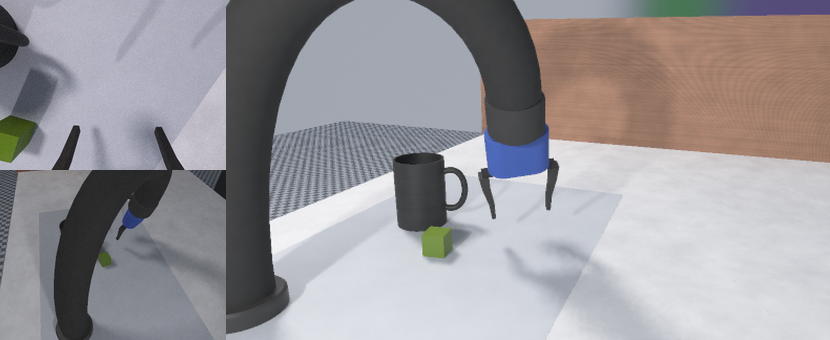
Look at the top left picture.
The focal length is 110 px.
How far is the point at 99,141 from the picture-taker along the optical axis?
16.3 cm

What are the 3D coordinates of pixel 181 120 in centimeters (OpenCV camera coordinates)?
(10.2, 5.3, 17.1)

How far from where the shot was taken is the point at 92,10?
0.13m

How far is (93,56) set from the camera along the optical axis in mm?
143

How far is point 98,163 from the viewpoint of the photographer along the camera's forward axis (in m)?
0.17

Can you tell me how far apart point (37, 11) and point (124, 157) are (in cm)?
22.2

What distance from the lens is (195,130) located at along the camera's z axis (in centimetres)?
17.7

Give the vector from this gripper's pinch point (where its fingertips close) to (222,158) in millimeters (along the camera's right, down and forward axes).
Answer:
(179, 79, 78)

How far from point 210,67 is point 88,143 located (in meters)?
0.20

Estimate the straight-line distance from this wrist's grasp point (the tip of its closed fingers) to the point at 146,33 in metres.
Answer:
0.12

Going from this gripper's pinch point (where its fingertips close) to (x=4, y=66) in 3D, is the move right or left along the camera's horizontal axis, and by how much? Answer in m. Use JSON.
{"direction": "left", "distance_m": 0.133}

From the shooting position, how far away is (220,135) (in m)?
0.18

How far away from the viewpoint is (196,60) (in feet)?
0.52

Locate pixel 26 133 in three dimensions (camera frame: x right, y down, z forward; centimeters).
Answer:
(-10.1, 5.6, 13.3)

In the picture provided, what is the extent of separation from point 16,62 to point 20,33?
0.07 meters

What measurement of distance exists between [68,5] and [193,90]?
198 millimetres

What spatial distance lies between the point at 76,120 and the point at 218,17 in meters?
0.23

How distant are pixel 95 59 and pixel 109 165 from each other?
0.512 ft

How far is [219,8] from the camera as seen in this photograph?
0.15 m

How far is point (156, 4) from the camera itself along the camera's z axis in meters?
0.14

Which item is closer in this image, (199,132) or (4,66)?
(4,66)

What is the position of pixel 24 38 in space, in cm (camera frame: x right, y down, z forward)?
(-6.8, -3.6, 8.8)

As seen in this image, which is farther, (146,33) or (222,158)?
(222,158)

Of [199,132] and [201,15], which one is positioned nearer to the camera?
[201,15]

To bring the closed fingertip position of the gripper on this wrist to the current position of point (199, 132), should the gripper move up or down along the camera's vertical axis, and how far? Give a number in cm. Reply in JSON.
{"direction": "down", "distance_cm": 3.0}
